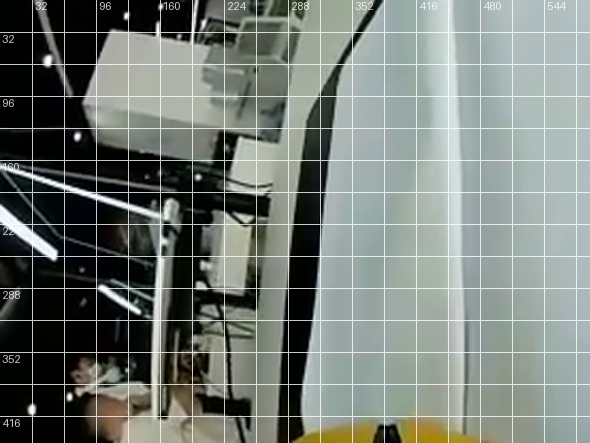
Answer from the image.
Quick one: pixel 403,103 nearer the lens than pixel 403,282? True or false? False
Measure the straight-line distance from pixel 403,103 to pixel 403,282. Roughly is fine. 3 inches
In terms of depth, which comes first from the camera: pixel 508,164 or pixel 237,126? Pixel 508,164
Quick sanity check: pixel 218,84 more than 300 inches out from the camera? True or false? False
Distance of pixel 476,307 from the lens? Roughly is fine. 4 inches
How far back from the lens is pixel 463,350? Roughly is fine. 4 inches
